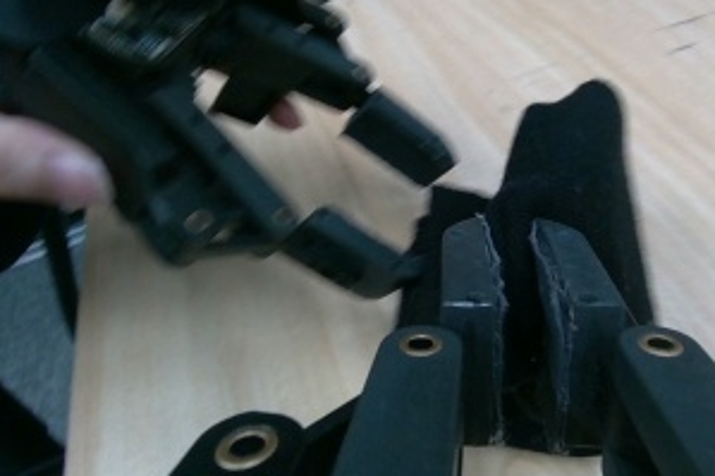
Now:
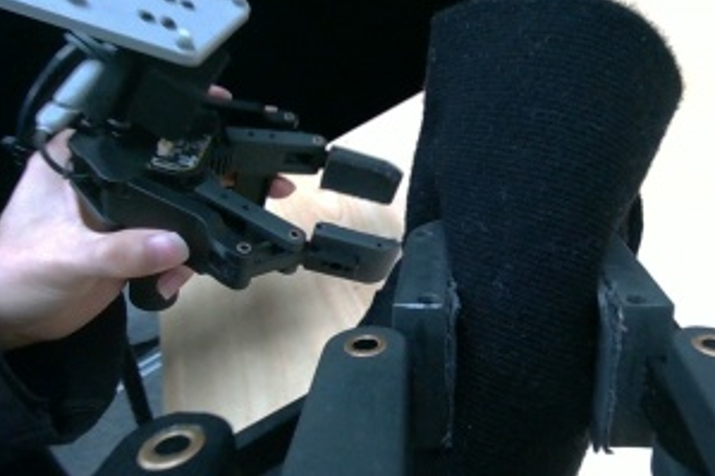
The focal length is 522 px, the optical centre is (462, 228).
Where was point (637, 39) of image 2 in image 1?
moved
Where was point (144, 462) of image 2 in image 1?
on the gripper
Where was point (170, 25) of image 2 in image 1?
out of view
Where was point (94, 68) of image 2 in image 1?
out of view
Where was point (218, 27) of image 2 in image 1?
out of view
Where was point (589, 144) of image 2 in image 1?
moved
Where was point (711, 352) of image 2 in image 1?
on the gripper
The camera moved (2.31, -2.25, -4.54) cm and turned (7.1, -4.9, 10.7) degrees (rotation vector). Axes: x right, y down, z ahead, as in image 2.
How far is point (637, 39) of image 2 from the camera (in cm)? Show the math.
Match in image 1: it moved, so can't triangulate
Estimated depth ≈ 7.6 cm
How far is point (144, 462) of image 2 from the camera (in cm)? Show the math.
Match in image 1: it moves with the camera, so can't triangulate
Estimated depth ≈ 5.4 cm
